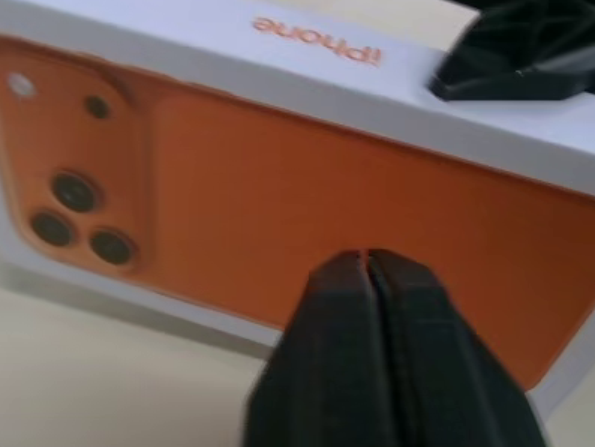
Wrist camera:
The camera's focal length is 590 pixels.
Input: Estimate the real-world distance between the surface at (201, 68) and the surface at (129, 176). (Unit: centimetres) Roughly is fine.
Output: 4
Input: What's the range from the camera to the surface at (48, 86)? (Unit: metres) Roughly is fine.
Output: 0.14
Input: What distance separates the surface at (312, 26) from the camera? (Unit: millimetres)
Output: 134
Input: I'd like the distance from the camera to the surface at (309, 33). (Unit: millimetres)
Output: 131
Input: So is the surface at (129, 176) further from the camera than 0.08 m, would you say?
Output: yes
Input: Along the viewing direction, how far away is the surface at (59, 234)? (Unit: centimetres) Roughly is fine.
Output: 17
